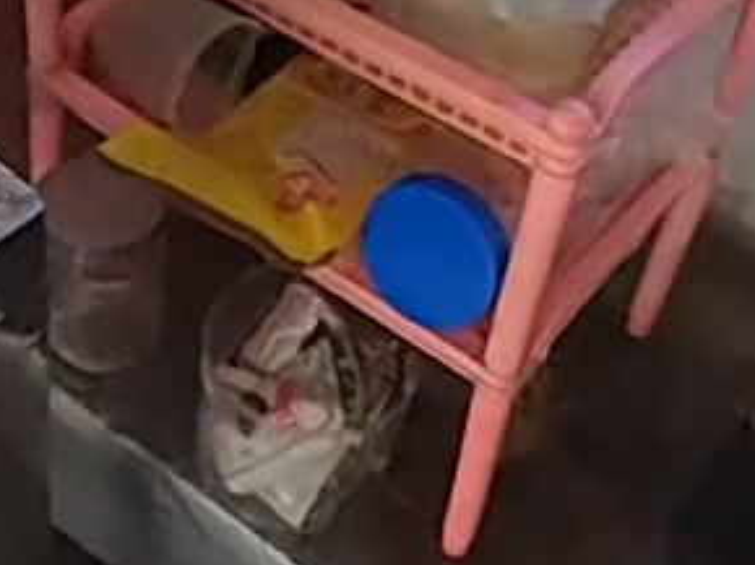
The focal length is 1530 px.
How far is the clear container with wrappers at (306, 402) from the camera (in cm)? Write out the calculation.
Edge pixels: (342, 303), (219, 499)
True size ≈ 15.1 cm
Size in pixels = sqrt((342 - 219)^2 + (499 - 303)^2) = 231 px
Distance = focal length * true size / size in pixels = 1530 * 15.1 / 231 = 100.0 cm
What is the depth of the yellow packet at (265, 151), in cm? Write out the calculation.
Edge pixels: (122, 124), (348, 248)
True size ≈ 16.0 cm
Size in pixels = sqrt((348 - 122)^2 + (248 - 124)^2) = 258 px
Distance = focal length * true size / size in pixels = 1530 * 16.0 / 258 = 94.9 cm
